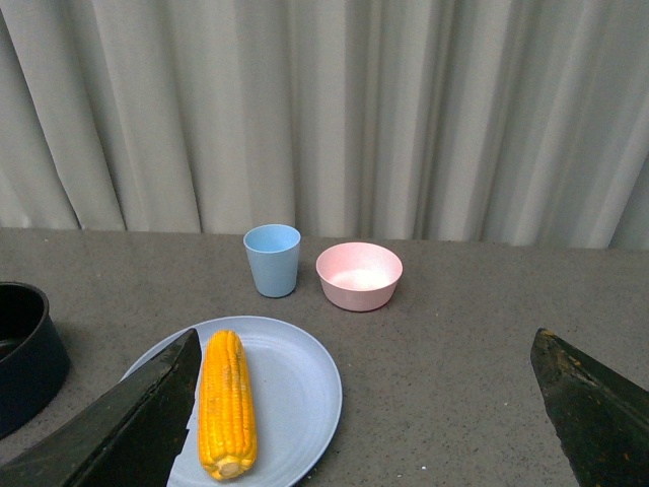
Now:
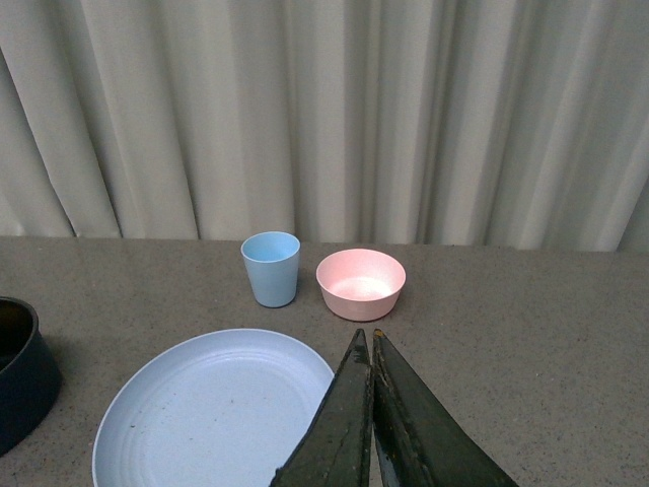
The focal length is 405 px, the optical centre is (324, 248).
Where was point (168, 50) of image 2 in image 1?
[175, 47]
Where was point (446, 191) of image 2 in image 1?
[443, 188]
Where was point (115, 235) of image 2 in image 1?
[119, 228]
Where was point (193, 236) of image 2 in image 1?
[196, 230]
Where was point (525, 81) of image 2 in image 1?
[520, 82]
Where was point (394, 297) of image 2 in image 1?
[391, 288]
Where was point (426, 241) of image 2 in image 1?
[423, 237]
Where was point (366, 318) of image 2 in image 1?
[364, 308]
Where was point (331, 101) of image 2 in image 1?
[332, 99]
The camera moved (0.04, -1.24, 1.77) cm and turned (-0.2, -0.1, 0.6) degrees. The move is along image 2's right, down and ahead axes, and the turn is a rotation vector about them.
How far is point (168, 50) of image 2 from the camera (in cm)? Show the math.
In image 1: (175, 47)
Lens distortion: small
Corrected for the turn = (175, 47) rotated by (0.2, 0.1, -0.6) degrees = (173, 47)
Disparity in x = 173 - 168 = 5 px, too small to triangulate
Depth: about 57.5 cm
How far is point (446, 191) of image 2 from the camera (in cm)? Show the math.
In image 1: (443, 188)
Lens distortion: small
Corrected for the turn = (443, 188) rotated by (0.2, 0.1, -0.6) degrees = (443, 185)
Disparity in y = 185 - 191 = -6 px, too small to triangulate
Depth: about 67.5 cm
